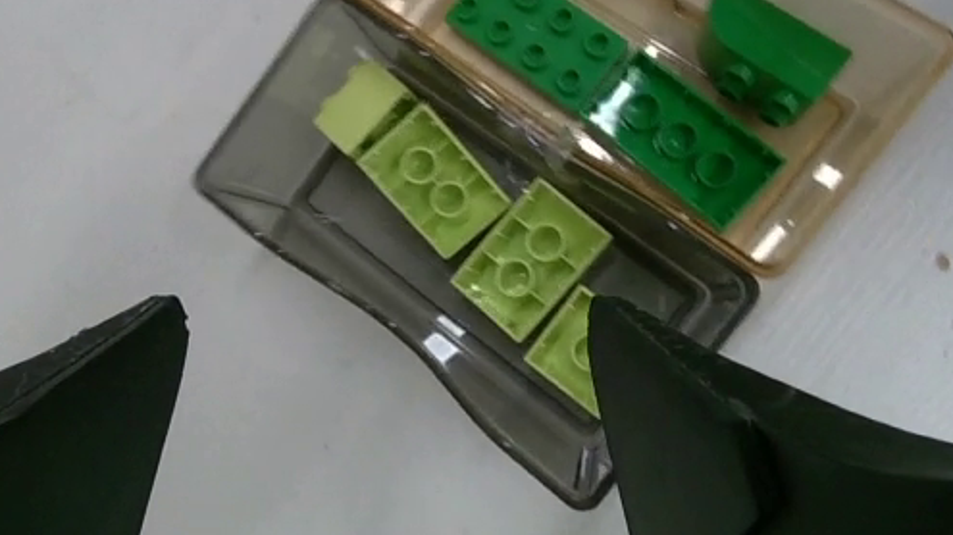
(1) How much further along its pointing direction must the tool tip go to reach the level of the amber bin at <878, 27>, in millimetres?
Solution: ~90 millimetres
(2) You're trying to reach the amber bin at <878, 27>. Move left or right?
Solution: right
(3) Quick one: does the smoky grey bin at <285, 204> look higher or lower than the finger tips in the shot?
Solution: higher
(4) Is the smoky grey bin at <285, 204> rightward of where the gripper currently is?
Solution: no
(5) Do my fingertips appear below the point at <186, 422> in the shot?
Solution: no
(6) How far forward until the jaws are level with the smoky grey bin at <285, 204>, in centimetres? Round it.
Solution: ~12 centimetres
